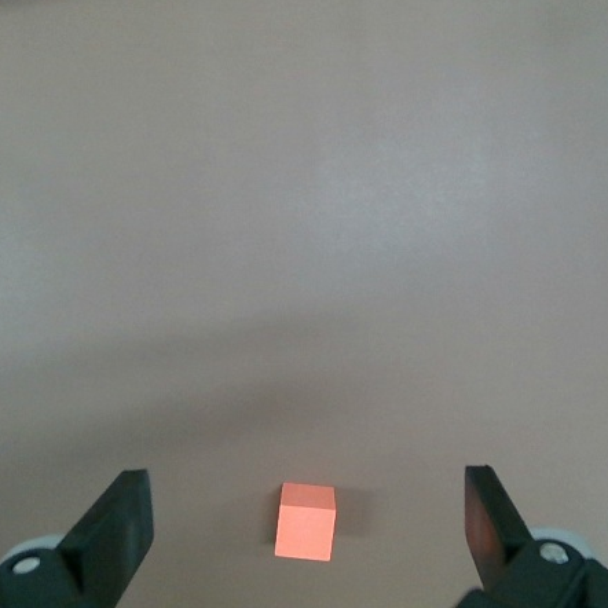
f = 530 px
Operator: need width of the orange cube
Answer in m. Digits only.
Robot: 0.064
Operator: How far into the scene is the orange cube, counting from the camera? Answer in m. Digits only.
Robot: 0.591
